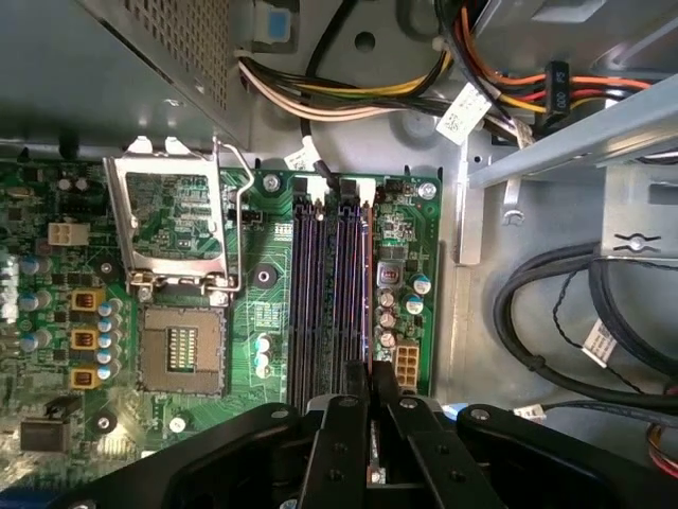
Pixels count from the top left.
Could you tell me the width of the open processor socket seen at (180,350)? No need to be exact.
4 centimeters
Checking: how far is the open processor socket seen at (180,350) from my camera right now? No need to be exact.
20 centimeters
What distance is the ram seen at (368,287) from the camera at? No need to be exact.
18 centimeters
